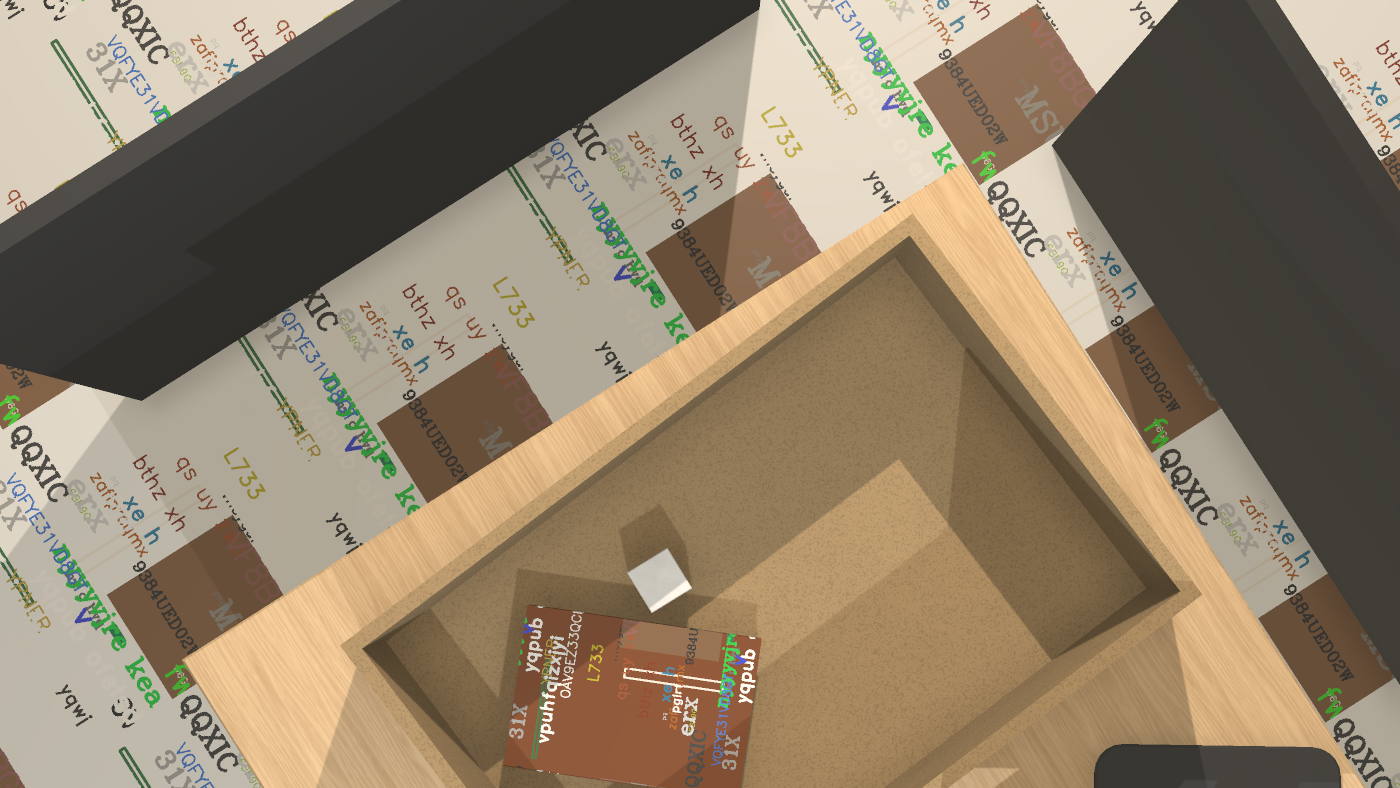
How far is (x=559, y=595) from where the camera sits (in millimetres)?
3058

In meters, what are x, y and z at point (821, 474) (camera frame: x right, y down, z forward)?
(0.109, 0.072, 3.062)

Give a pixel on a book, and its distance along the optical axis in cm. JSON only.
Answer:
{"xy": [631, 700], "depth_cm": 301.8}

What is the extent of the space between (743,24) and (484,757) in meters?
1.233

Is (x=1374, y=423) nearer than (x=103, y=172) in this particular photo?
No

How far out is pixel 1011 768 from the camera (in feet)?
10.018

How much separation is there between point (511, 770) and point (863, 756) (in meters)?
0.316

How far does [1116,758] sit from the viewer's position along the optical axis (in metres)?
3.044

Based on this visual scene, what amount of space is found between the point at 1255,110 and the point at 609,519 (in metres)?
0.677

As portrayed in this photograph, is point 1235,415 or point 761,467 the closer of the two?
point 761,467

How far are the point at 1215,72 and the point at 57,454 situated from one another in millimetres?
1604

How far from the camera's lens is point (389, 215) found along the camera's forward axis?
3766 mm

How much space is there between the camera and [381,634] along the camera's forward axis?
2848mm

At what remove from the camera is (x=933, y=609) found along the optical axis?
10.030ft

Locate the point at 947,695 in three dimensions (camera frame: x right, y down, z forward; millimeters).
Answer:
(222, 270, 3054)

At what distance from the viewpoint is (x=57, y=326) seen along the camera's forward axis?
316.4 centimetres

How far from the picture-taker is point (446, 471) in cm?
396.8

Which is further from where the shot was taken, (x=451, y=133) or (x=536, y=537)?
(x=451, y=133)
